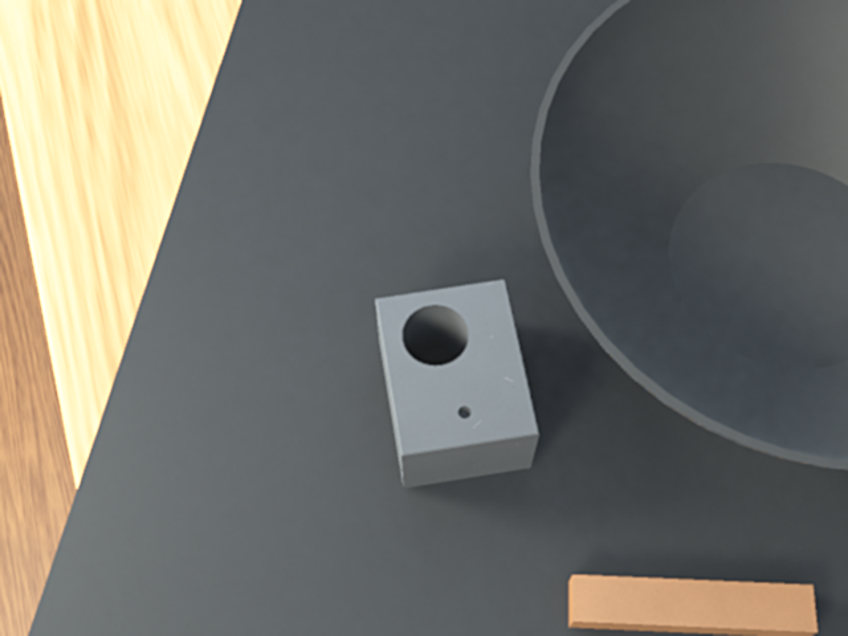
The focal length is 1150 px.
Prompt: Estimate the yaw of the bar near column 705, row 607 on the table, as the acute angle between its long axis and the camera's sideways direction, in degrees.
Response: 3

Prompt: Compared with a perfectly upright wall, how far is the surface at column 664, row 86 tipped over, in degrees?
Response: 45

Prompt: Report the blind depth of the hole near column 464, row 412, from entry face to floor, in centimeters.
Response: 0.4

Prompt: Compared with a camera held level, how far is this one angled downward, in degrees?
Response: 65

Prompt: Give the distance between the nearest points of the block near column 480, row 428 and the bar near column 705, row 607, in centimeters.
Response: 4.7

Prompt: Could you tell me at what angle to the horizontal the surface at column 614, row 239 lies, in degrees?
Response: 41

